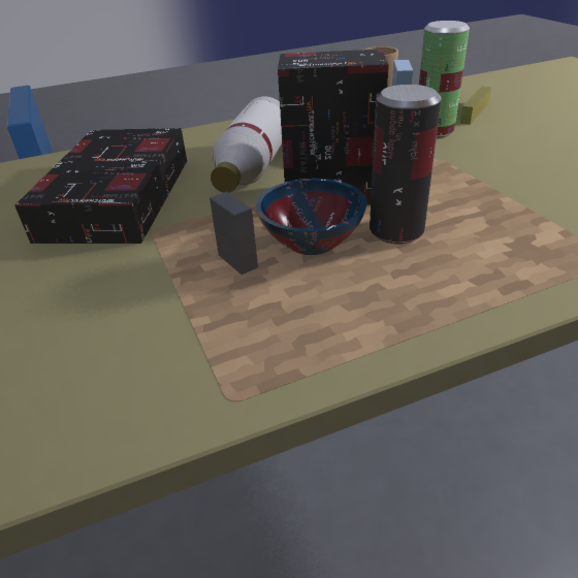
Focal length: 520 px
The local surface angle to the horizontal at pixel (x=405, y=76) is 90°.
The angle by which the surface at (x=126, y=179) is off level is 0°.
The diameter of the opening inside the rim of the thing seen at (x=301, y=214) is 9.3 cm.
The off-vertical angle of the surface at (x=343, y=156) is 0°.
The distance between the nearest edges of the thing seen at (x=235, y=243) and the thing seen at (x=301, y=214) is 1.4 cm.
